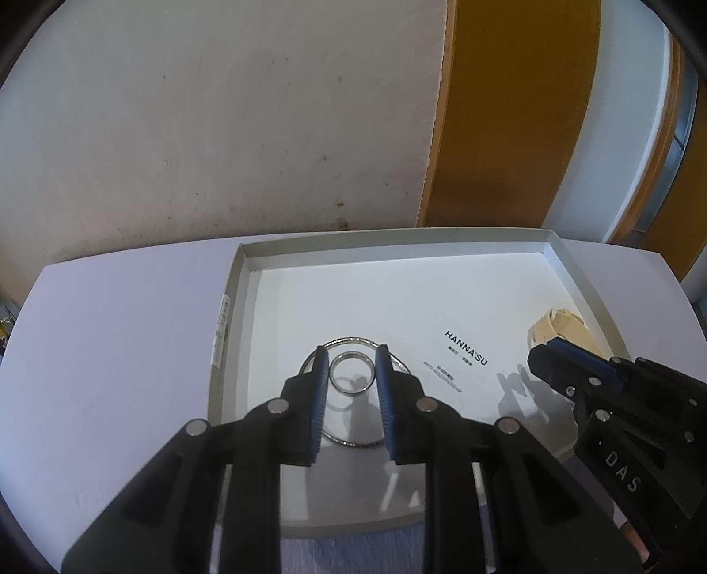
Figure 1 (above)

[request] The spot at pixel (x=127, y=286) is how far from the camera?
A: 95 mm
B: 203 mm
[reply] B
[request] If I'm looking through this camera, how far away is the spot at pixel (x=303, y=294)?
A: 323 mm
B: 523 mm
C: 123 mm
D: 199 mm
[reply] D
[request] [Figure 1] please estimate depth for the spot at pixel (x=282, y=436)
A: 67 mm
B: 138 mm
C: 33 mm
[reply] A
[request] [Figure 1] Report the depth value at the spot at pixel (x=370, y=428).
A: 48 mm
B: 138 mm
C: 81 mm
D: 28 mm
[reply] B
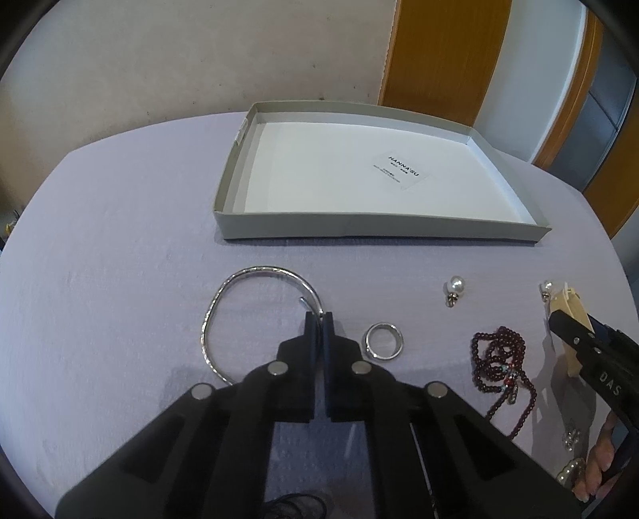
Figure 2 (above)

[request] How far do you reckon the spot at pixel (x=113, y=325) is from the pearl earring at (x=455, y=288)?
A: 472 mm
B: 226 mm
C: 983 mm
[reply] B
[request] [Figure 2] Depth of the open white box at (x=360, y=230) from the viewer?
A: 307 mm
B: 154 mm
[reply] B
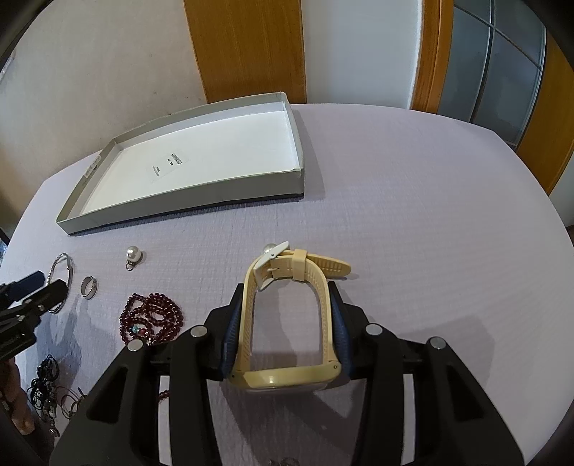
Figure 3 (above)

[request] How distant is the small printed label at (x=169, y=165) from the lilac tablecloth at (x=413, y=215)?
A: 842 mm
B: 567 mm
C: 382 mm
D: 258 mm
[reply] D
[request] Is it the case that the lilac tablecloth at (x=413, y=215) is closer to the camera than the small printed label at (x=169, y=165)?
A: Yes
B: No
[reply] A
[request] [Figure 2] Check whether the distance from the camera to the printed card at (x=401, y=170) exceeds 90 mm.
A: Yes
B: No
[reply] A
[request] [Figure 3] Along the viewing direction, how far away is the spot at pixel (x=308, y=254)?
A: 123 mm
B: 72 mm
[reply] A
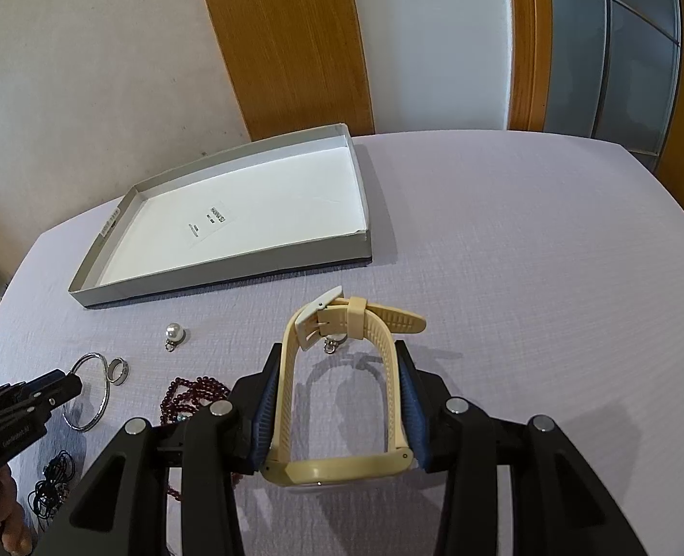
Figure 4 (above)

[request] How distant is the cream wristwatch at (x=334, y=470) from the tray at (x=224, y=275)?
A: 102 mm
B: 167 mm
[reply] B
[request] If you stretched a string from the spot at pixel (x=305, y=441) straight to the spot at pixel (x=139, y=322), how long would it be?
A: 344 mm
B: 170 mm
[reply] B
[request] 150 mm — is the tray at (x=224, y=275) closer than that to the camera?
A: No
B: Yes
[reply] A
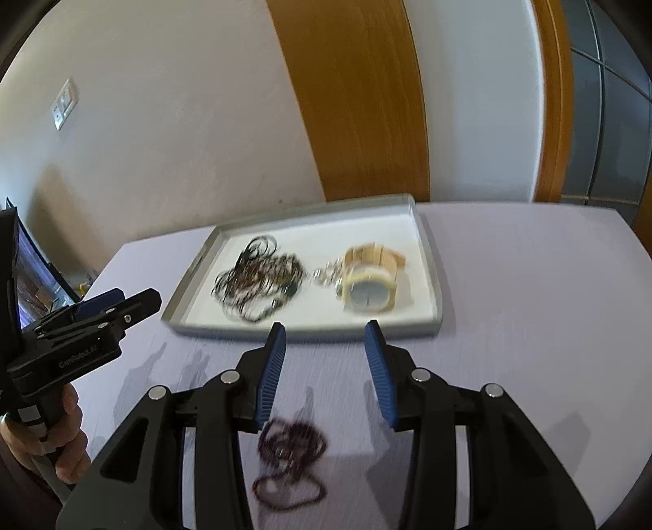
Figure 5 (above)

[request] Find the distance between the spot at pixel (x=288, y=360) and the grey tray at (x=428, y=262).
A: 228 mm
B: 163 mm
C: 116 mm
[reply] B
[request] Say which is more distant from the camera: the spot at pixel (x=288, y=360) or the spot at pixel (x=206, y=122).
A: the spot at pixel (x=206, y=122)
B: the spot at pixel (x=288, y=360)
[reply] A
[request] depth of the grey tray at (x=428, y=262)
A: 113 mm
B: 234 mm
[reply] B
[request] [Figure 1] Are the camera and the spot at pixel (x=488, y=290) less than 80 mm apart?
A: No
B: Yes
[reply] A
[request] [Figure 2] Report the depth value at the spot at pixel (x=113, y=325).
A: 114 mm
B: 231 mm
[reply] A
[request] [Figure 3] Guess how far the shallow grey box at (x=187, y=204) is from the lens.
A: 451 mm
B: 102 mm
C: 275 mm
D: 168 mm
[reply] D
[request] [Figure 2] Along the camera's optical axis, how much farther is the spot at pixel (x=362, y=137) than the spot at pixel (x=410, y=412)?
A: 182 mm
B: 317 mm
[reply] A
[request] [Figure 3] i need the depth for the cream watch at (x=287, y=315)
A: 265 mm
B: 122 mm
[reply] B
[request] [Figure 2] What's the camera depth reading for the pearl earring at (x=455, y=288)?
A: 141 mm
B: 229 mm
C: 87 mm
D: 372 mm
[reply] A
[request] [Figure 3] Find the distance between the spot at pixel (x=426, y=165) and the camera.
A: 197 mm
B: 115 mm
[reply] A
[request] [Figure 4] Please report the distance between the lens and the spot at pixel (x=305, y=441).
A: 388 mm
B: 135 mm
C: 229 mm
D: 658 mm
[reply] B
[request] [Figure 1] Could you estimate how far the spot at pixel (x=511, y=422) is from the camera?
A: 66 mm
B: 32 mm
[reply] A
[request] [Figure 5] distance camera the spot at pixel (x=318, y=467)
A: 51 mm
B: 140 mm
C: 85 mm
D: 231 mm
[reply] B
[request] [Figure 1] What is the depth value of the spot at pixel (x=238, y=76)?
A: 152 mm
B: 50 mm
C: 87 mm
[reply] A
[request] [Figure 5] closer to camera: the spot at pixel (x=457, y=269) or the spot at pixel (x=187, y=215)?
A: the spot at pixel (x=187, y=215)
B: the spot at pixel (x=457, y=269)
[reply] B
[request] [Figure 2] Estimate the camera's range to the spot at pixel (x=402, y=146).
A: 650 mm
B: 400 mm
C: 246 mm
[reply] C
